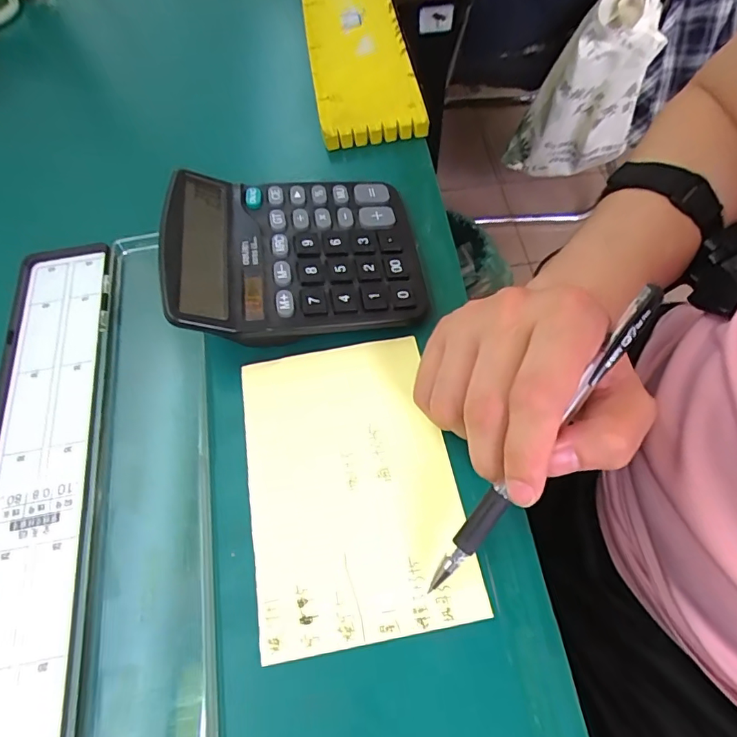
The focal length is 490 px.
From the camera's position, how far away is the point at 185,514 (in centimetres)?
24.0

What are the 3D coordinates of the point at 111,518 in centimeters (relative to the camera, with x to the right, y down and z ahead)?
(-12.5, 7.4, 23.9)

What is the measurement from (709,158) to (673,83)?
0.906 metres

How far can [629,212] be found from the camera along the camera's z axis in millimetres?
301

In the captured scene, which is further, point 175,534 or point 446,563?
point 175,534

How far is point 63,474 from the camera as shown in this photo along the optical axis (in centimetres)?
25.1

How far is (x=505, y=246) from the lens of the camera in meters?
1.325

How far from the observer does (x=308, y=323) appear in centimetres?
27.1

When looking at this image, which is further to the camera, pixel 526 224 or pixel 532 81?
pixel 526 224

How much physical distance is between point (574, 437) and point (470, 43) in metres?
0.956

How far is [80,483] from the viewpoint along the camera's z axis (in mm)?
249

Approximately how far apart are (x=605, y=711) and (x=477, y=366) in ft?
0.916

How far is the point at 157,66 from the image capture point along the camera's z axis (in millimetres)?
668

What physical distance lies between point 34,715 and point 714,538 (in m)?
0.332

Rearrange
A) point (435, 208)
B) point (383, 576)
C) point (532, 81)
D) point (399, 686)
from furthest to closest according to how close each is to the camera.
point (532, 81) → point (435, 208) → point (383, 576) → point (399, 686)

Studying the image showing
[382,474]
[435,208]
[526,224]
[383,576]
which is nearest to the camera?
[383,576]

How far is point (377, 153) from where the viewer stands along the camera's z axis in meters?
0.372

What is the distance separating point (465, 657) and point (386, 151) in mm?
333

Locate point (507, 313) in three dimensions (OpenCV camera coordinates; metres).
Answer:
(0.060, -0.024, 0.213)

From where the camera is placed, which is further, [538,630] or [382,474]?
[382,474]

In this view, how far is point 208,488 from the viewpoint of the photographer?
24.6 centimetres

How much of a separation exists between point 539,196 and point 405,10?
867 millimetres

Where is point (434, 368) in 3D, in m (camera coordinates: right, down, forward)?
(0.032, 0.000, 0.234)
